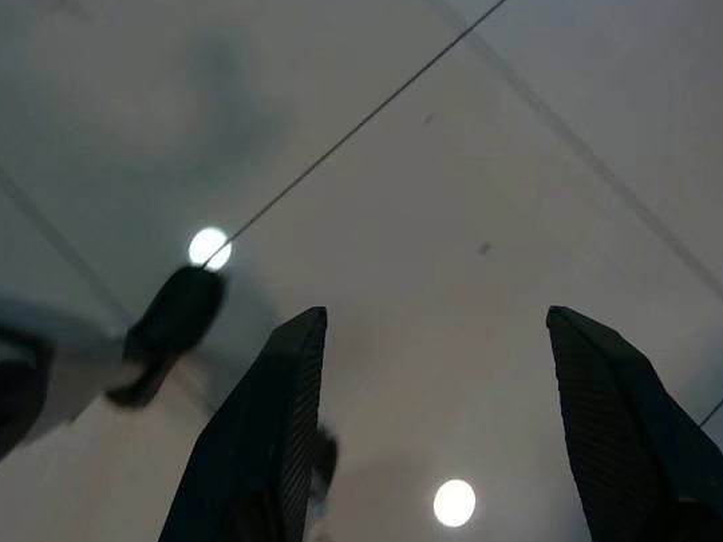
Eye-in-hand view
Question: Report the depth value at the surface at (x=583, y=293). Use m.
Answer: 0.693 metres

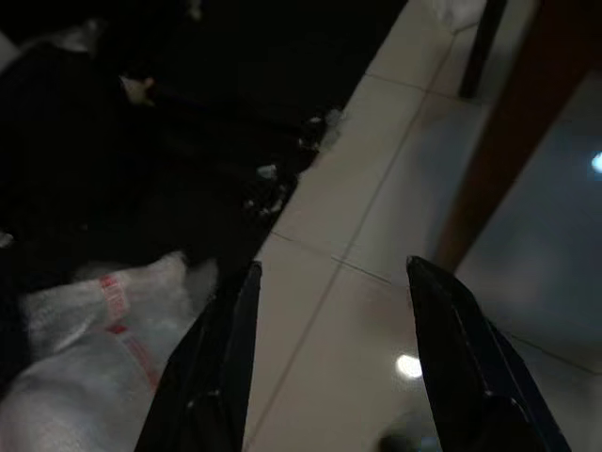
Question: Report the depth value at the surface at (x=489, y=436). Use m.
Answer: 0.069 metres

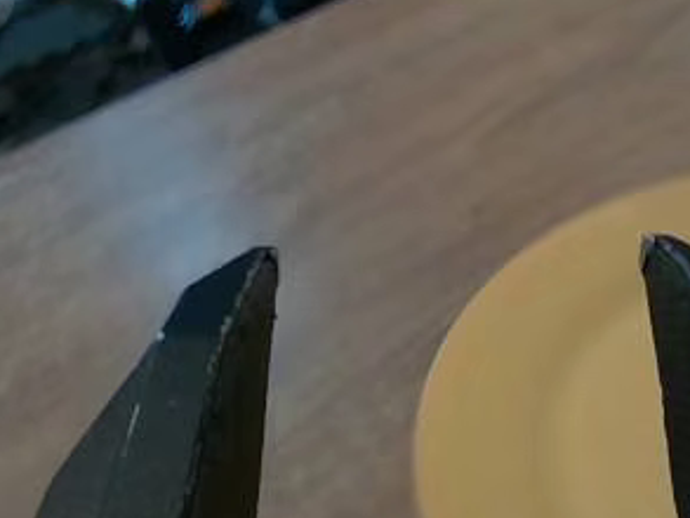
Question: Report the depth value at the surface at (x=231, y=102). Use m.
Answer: 0.554 metres

